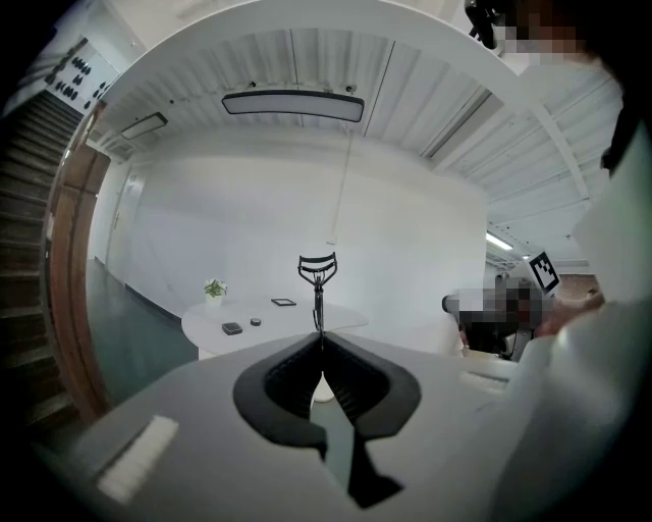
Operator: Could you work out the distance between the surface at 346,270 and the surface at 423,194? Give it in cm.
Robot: 123.3 cm
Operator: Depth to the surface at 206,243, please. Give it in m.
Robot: 1.407 m
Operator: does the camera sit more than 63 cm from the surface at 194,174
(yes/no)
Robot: Yes
